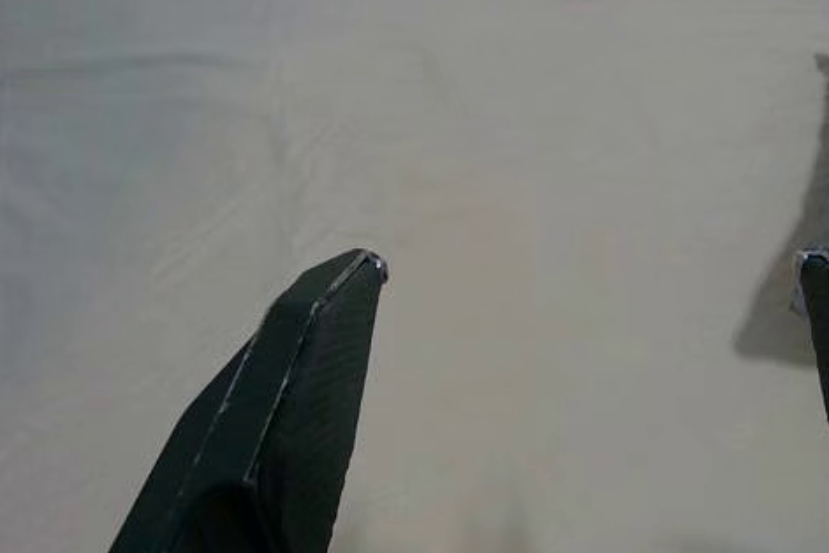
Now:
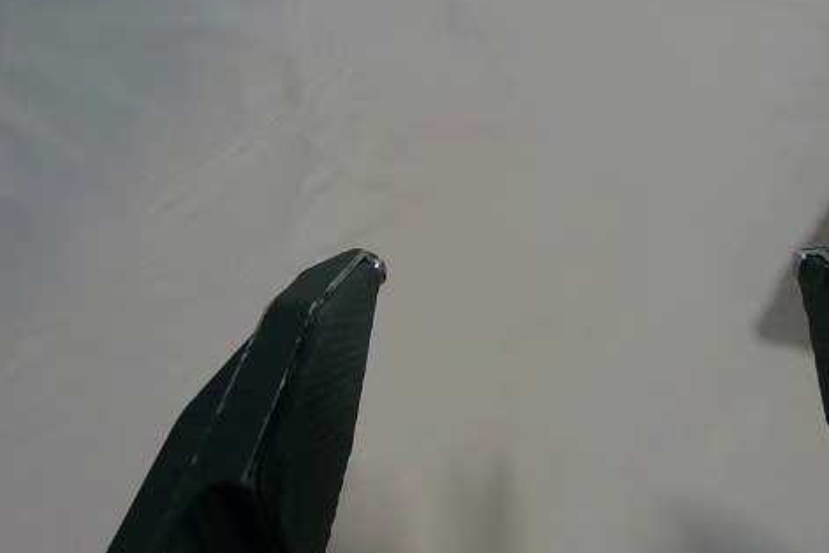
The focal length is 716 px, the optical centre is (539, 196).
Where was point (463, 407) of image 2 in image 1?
[458, 441]
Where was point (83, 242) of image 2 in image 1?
[86, 311]
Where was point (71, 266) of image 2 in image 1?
[75, 336]
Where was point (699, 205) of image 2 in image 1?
[672, 231]
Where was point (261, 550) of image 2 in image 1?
on the gripper
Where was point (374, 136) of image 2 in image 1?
[359, 189]
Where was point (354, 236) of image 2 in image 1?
hidden
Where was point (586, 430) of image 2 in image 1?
[577, 454]
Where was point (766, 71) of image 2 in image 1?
[728, 100]
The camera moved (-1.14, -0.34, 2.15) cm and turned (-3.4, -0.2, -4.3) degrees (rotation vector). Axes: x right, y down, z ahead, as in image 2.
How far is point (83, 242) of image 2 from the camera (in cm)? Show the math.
Same point in image 1: (86, 311)
Lens distortion: small
Without the rotation = (86, 311) rotated by (3.4, 0.2, 4.3) degrees = (87, 234)
Disparity in y = 234 - 242 = -8 px, too small to triangulate
Estimated depth ≈ 45.0 cm
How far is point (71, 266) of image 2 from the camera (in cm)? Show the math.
Same point in image 1: (75, 336)
Lens distortion: small
Without the rotation = (75, 336) rotated by (3.4, 0.2, 4.3) degrees = (75, 258)
Disparity in y = 258 - 266 = -8 px, too small to triangulate
Estimated depth ≈ 44.0 cm
